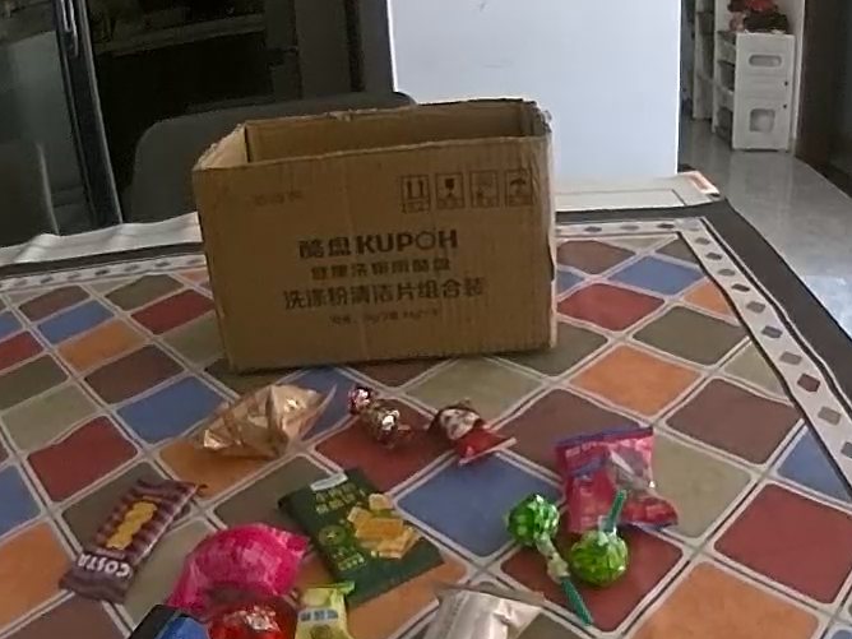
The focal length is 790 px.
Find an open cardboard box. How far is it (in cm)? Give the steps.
Pixel: (381, 254)
Endpoints: (201, 248), (554, 223)
Apparent span = sqrt((554 - 201)^2 + (248 - 223)^2) = 354 px
Real span ≈ 23.0 cm
Distance from the camera = focal length * real span / apparent span = 790 * 23.0 / 354 = 51.3 cm
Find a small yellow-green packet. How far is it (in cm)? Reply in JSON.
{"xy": [324, 624], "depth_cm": 32.5}
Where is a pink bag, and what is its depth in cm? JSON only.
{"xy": [235, 566], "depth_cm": 33.4}
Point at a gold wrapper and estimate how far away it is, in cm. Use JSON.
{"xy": [267, 422], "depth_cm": 43.3}
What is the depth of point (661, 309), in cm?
59.5
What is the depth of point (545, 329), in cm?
53.0
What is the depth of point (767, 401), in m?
0.485
